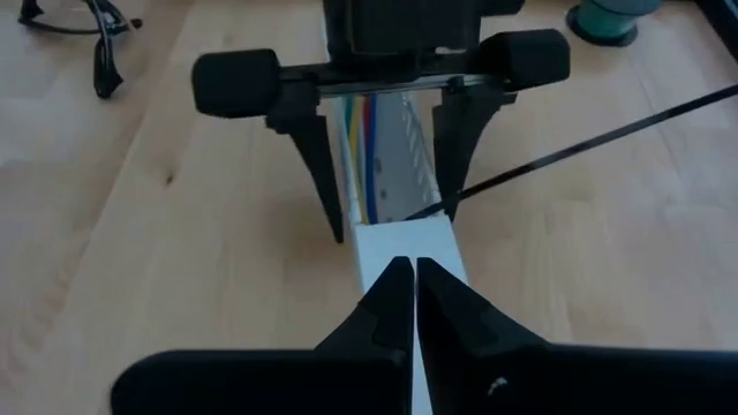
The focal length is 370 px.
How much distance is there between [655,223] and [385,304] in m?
0.261

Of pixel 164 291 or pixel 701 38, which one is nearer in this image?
pixel 164 291

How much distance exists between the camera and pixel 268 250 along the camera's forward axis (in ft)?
0.794

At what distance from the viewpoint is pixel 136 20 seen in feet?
1.140

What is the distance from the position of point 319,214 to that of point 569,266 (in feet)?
0.536

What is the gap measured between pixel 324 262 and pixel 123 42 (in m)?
0.286

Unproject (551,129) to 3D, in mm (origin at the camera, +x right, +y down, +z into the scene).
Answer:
(138, -63, 295)

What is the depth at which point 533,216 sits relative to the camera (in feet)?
0.842

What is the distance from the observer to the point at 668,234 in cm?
25.1

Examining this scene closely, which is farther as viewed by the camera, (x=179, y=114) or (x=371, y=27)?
(x=179, y=114)

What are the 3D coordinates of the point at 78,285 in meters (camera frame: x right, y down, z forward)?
(-0.179, 0.046, 0.228)

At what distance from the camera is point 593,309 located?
22.5cm

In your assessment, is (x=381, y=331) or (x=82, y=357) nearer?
(x=381, y=331)

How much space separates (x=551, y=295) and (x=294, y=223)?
16.8 centimetres

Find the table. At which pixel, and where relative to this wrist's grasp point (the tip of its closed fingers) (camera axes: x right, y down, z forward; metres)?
(577, 219), offset (0.127, -0.012, 0.147)

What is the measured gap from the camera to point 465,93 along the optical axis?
0.669 feet

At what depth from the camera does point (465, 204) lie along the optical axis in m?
0.261

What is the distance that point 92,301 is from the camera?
8.78 inches
